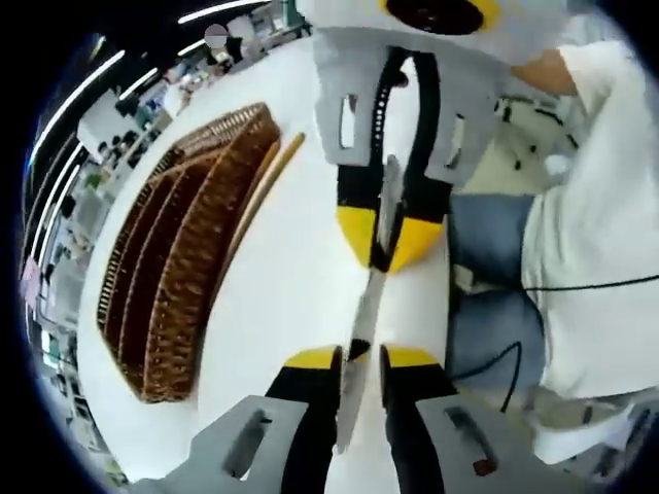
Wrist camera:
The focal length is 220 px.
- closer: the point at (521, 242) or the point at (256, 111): point at (256, 111)
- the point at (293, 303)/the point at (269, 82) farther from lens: point at (269, 82)
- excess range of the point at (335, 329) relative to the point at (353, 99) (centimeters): 5.8
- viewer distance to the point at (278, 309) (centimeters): 14.6
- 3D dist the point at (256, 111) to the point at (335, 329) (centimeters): 24.7
